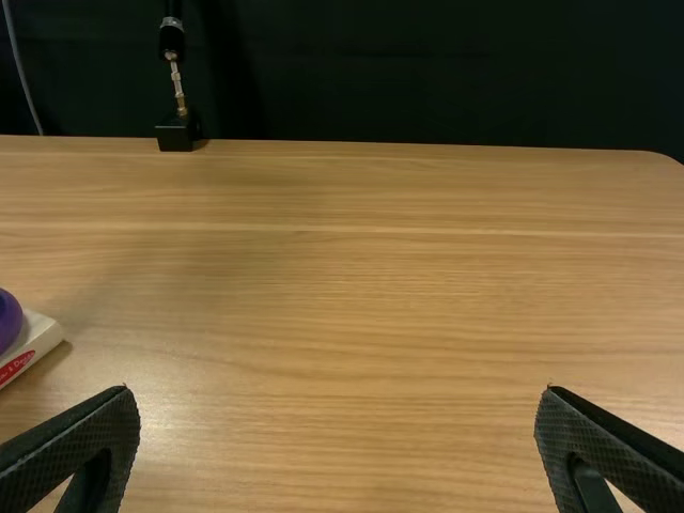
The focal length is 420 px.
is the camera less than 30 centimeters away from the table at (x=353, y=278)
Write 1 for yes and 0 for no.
0
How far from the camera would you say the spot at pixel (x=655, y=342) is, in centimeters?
Somewhere near 30.3 centimeters.
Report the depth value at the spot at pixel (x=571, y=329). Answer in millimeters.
311 millimeters, roughly.
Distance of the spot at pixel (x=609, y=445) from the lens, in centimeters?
Somewhere near 6.9 centimeters.
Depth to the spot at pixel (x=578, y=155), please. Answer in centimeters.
Roughly 58.4 centimeters.
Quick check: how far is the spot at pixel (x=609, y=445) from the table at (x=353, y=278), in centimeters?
That's roughly 28.9 centimeters.
